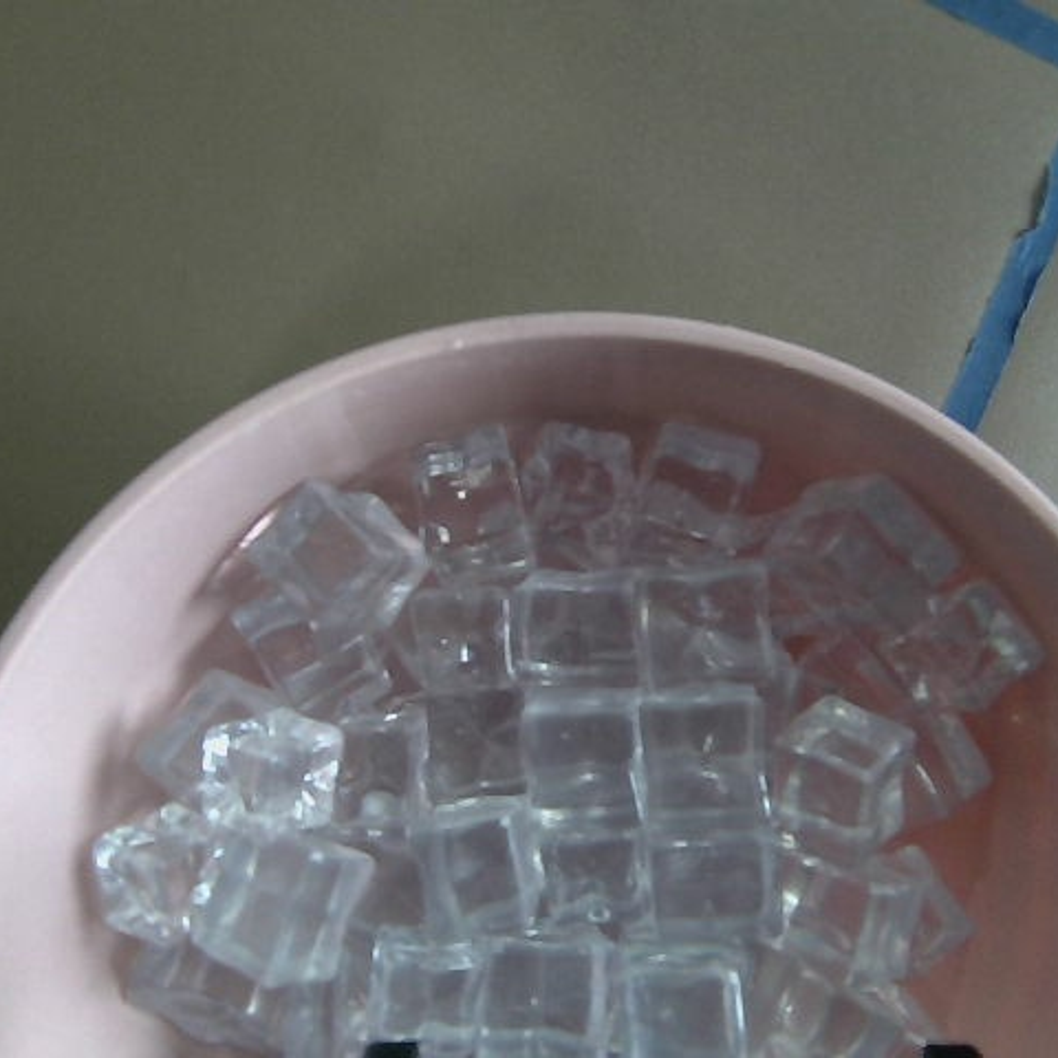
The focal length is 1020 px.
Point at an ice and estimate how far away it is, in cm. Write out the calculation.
Pixel: (468, 479)
Endpoints: (454, 439), (485, 579)
Span in the image = √((485 − 454)² + (579 − 439)²) = 143 px
True span ≈ 2.8 cm
Distance = focal length × true span ÷ span in the image = 1020 × 2.8 ÷ 143 = 20.0 cm
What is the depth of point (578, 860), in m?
0.19
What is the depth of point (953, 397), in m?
0.26
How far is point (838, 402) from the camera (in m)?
0.16
